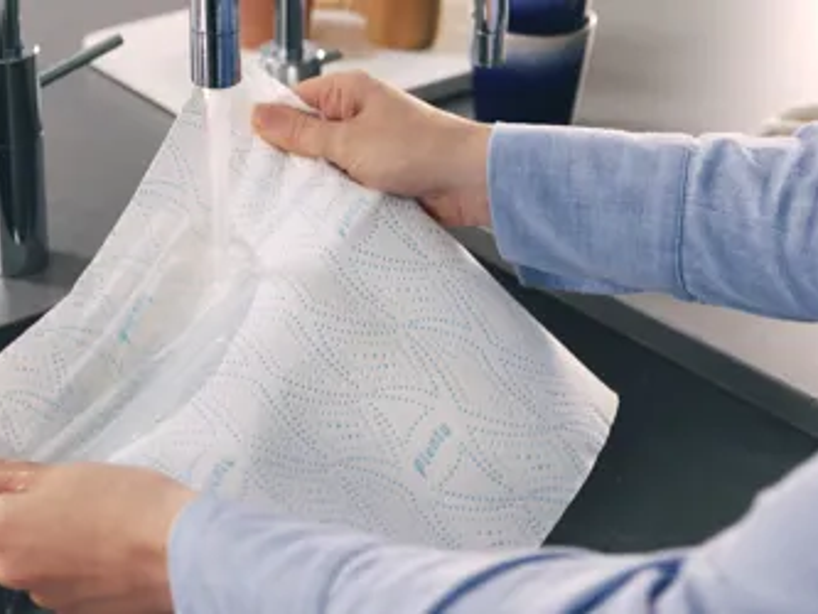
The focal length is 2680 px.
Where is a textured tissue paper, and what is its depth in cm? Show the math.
Pixel: (293, 354)
Edges: (52, 310), (612, 418)
Apparent span = √((612 − 52)² + (418 − 310)²) = 570 px
True span ≈ 27.7 cm
Distance = focal length × true span ÷ apparent span = 2680 × 27.7 ÷ 570 = 130.2 cm
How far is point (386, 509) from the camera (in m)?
1.27
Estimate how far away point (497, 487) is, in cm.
129.3
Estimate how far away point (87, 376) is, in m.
1.30
